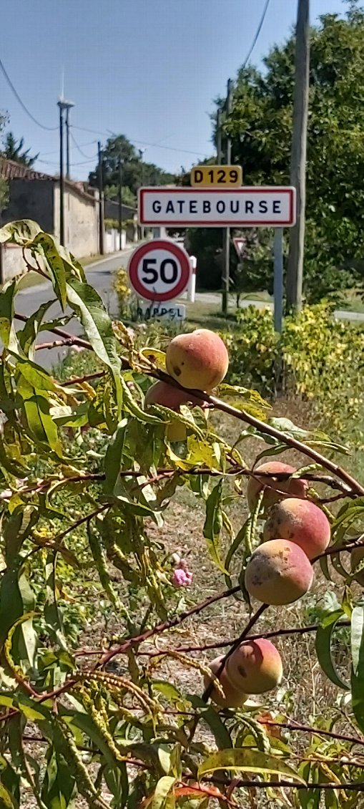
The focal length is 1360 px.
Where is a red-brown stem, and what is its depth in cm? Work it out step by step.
Location: (222, 644)
Edge pixels: (76, 654), (347, 624)
Span in pixels = sqrt((347 - 76)^2 + (654 - 624)^2) = 273 px
Real span: about 26.7 cm
Depth = focal length * real span / span in pixels = 1360 * 26.7 / 273 = 133.0 cm
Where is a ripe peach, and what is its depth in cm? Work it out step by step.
Location: (278, 573)
Edge pixels: (245, 585), (309, 561)
Span in pixels = sqrt((309 - 245)^2 + (585 - 561)^2) = 68 px
Real span: about 6.3 cm
Depth = focal length * real span / span in pixels = 1360 * 6.3 / 68 = 126.0 cm
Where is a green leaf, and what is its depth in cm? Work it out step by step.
Location: (96, 327)
Edge pixels: (75, 278), (121, 408)
Span in pixels = sqrt((121 - 75)^2 + (408 - 278)^2) = 138 px
Real span: about 12.2 cm
Depth = focal length * real span / span in pixels = 1360 * 12.2 / 138 = 120.2 cm
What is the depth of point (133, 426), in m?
1.262
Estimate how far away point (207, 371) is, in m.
1.274
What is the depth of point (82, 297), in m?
1.216
